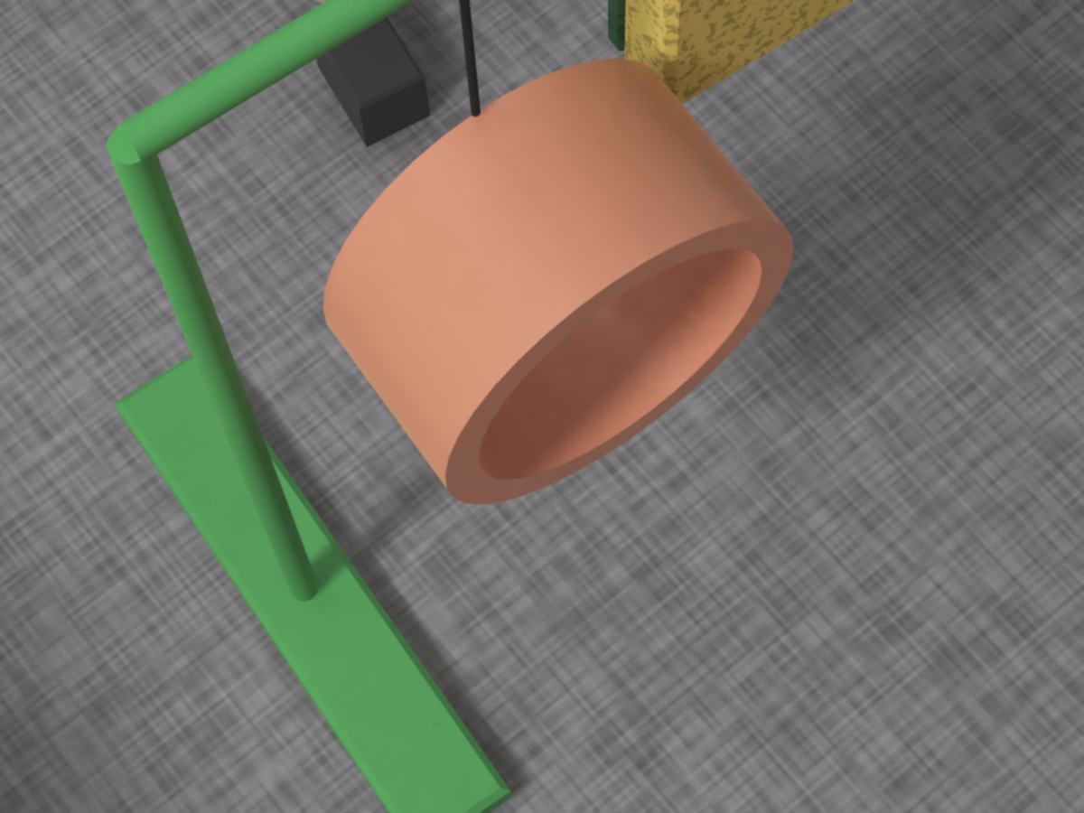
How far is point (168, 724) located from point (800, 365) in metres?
0.21

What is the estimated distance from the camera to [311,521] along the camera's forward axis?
2.108 feet

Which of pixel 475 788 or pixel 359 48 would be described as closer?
pixel 475 788

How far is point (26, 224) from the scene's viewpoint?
694mm

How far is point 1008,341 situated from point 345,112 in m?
0.21

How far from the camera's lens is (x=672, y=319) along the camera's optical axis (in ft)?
1.75

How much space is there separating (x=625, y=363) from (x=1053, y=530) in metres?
0.17

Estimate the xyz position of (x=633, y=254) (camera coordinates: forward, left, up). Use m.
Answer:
(0.456, -0.018, 0.031)

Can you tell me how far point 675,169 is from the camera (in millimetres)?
471

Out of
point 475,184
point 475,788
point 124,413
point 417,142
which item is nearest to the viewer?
point 475,184

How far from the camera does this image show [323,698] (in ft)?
2.04

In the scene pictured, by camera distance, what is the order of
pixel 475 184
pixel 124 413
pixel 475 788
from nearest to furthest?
pixel 475 184 → pixel 475 788 → pixel 124 413

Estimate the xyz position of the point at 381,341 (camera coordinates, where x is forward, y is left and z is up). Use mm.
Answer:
(481, 34, 14)

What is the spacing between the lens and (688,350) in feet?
1.74

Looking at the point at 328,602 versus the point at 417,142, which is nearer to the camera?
the point at 328,602

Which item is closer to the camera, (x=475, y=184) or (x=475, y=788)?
(x=475, y=184)

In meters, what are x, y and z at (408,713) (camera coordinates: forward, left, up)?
(0.621, 0.036, -0.084)

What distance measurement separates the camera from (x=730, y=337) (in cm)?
52.6

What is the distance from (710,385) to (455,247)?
216mm

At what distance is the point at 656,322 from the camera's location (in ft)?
1.76

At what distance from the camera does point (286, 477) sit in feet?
2.13

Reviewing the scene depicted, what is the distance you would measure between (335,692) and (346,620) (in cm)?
2.1

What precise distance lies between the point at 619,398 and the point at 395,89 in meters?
0.18
